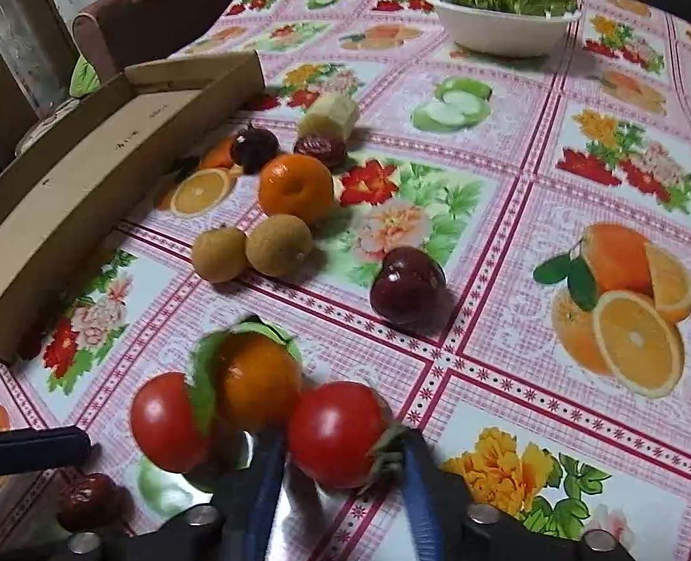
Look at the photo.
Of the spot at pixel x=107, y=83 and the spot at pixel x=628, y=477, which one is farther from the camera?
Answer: The spot at pixel x=107, y=83.
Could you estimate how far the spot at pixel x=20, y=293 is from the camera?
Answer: 0.172 m.
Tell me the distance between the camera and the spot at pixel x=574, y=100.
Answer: 0.246 m.
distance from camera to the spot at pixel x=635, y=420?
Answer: 0.112 m.
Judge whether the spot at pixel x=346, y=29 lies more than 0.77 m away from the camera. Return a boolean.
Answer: False
